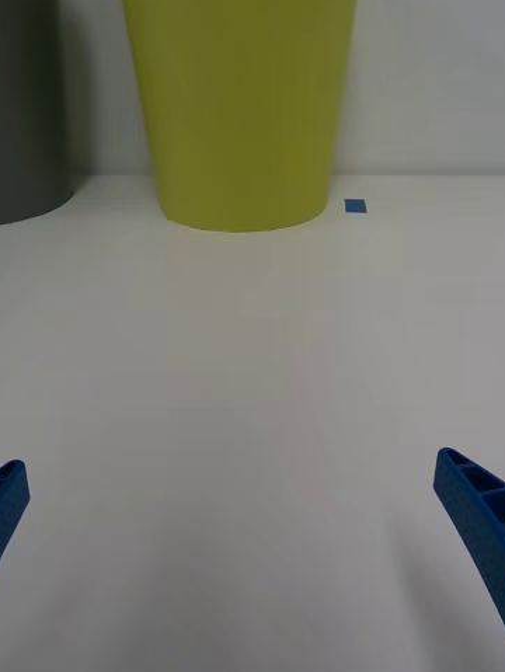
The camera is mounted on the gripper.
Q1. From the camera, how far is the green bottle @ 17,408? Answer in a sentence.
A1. This photo doesn't show any green bottle.

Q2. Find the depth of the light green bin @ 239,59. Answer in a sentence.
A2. I'd say 0.381 m.

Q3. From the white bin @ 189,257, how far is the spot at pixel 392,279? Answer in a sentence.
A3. The camera can't see the white bin from here.

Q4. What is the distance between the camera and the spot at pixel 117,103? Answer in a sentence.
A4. The spot at pixel 117,103 sits about 0.577 m away.

